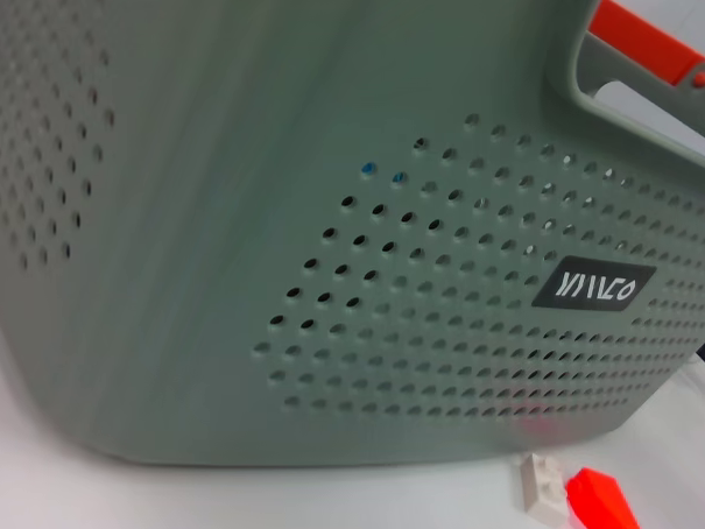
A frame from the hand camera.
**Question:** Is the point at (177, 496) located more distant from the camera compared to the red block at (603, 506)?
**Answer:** nope

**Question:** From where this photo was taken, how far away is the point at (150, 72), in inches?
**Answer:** That's 6.4 inches.

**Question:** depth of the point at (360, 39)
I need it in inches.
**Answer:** Around 5.9 inches.

